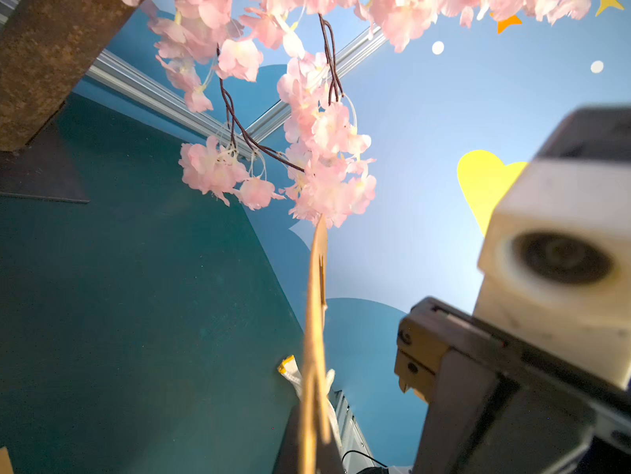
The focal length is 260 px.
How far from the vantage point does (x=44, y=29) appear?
8.30 inches

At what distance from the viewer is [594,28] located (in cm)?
57.5

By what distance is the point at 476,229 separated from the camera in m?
0.64

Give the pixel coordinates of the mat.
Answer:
[96,307]

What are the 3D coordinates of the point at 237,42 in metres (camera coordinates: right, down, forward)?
(-0.065, -0.149, 0.229)

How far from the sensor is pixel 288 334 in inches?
24.29

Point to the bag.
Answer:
[315, 328]

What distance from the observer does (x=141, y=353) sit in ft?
0.97

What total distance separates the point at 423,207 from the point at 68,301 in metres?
0.67

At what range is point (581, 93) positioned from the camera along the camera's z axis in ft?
1.91

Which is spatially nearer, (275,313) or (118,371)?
(118,371)

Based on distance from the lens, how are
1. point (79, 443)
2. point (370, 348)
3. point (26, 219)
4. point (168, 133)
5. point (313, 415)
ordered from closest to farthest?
point (313, 415), point (79, 443), point (26, 219), point (168, 133), point (370, 348)

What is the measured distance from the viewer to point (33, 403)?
0.659 ft

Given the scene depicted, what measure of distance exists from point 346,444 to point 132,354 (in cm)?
56.7

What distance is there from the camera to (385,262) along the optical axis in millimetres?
690

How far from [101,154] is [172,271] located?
18.5 cm

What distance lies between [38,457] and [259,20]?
0.37m

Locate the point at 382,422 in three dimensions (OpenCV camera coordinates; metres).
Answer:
(0.186, 0.481, 0.706)

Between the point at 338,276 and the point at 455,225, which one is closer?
the point at 455,225
